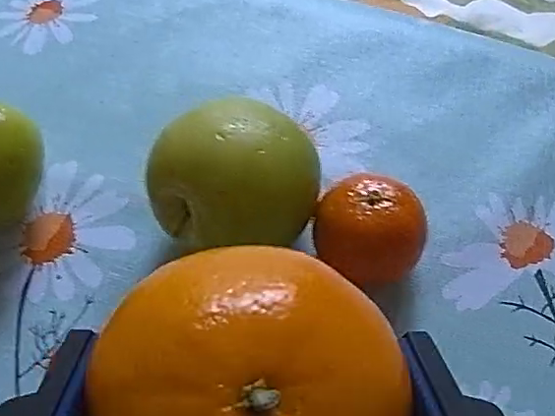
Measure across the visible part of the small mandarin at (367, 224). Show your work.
Physical size ≈ 3.6 cm
Edges: (323, 192), (418, 262)
Size in pixels = √((418 − 323)² + (262 − 192)²) = 118 px
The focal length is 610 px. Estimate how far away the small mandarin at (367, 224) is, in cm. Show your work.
Depth = focal length × physical size ÷ size in pixels = 610 × 3.6 ÷ 118 = 18.6 cm
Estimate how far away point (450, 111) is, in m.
0.236
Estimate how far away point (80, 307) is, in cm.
19.8
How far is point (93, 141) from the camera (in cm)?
23.7
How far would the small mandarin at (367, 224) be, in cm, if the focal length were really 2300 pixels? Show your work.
Depth = focal length × physical size ÷ size in pixels = 2300 × 3.6 ÷ 118 = 70.2 cm
